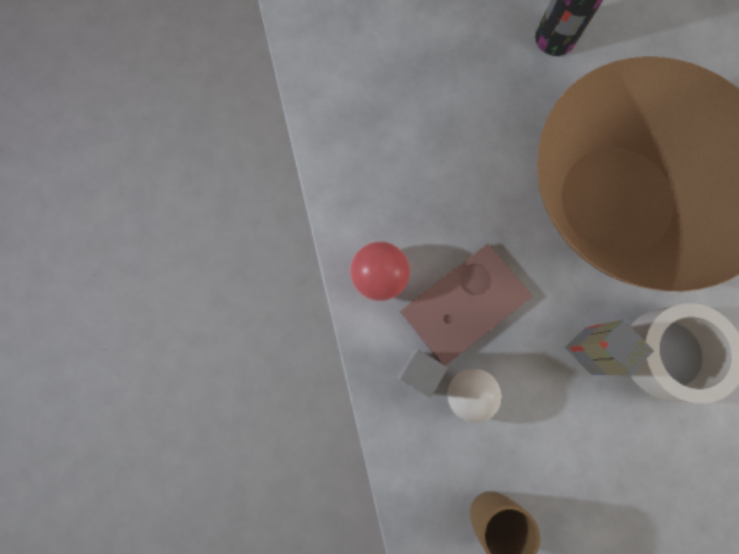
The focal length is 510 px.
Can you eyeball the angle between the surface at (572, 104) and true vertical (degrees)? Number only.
27
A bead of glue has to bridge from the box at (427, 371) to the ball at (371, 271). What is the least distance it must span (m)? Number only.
0.063
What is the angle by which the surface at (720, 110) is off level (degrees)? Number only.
64
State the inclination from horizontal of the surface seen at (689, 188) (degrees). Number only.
51
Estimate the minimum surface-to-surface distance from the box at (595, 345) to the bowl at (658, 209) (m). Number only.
0.035
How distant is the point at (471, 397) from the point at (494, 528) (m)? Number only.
0.153
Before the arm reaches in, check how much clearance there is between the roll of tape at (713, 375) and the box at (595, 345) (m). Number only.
0.014
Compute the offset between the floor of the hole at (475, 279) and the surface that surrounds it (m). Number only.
0.004
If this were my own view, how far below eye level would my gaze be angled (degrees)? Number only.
79
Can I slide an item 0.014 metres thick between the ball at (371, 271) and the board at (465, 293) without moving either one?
yes
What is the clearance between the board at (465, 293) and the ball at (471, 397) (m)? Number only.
0.017
